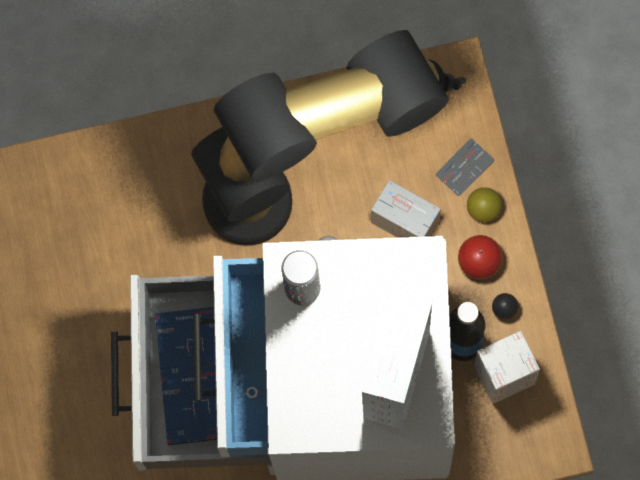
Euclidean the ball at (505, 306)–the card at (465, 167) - 25 cm.
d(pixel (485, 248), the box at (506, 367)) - 22 cm.
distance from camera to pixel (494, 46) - 448 cm.
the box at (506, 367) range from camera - 356 cm.
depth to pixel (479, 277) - 368 cm.
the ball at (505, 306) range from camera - 367 cm.
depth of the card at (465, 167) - 377 cm.
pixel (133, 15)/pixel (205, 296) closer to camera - Pixel (205, 296).
